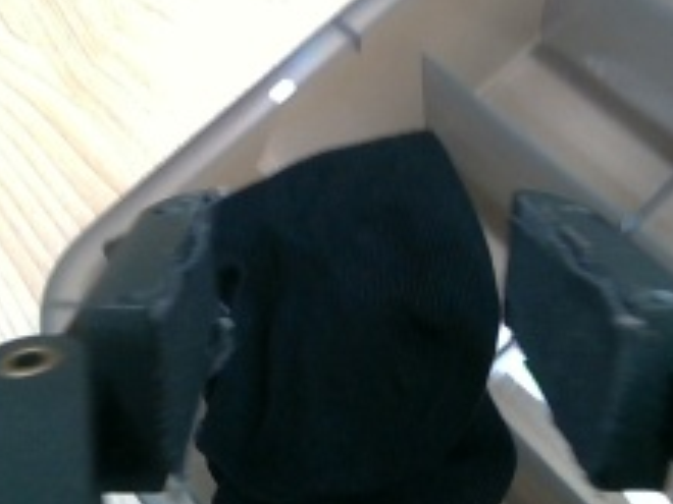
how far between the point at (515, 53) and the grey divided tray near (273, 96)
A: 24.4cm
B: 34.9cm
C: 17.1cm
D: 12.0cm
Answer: D: 12.0cm
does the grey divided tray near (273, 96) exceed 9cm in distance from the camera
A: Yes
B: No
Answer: A: Yes
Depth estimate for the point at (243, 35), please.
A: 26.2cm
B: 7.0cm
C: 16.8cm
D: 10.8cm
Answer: A: 26.2cm
